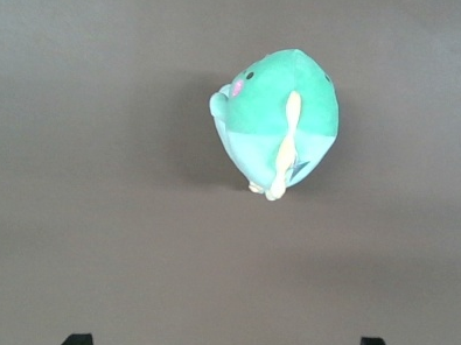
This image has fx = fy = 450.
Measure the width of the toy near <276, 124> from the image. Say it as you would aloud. five inches
